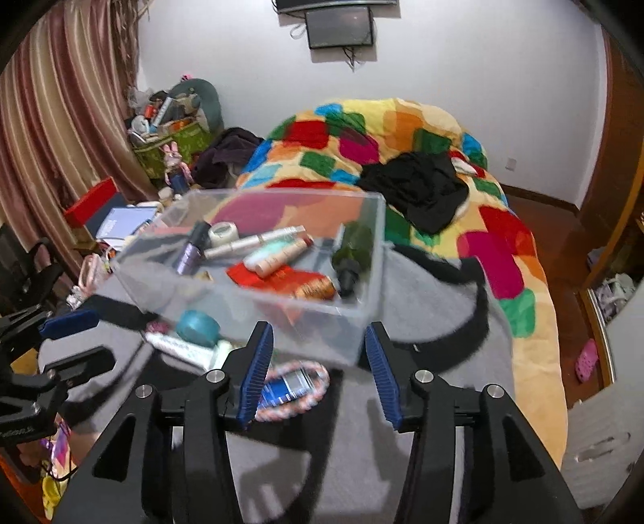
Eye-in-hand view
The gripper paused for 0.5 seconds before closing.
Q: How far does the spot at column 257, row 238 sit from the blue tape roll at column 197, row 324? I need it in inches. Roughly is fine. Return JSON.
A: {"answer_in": 5}
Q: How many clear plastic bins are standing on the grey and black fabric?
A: One
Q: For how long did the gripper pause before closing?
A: The gripper paused for 0.5 seconds before closing.
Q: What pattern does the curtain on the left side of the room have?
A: Vertical stripes
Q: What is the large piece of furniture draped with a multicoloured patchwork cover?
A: A bed
